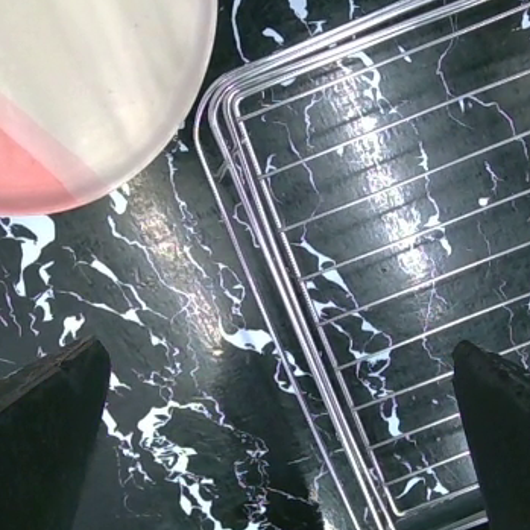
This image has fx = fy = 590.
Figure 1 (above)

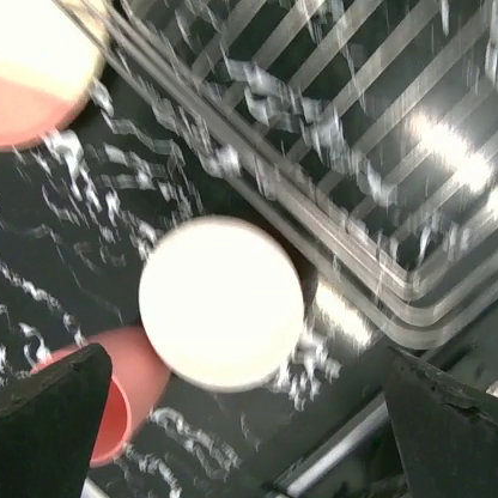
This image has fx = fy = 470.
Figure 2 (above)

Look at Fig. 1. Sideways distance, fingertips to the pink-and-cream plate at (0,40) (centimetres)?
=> Just about 13.7 cm to the left.
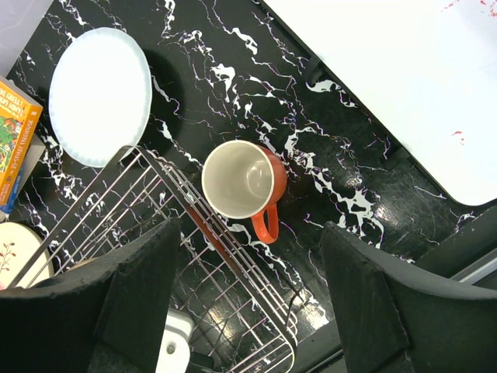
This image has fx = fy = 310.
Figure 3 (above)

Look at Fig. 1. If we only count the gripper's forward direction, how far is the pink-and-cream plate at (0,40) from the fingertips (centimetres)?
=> About 18.2 cm.
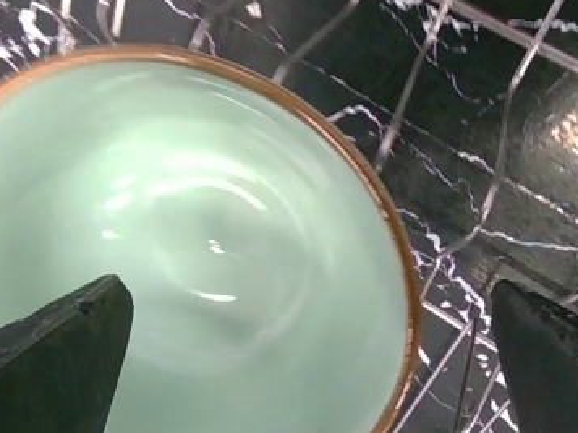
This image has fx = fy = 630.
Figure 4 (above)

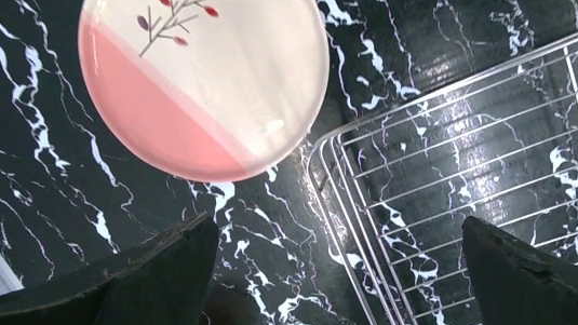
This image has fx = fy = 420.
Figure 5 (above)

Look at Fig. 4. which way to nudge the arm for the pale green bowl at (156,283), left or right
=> I'm going with left.
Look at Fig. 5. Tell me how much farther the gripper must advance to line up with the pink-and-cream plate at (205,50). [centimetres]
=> Approx. 22.0 cm.
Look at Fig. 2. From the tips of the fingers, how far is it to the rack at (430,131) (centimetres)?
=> About 25.0 cm.
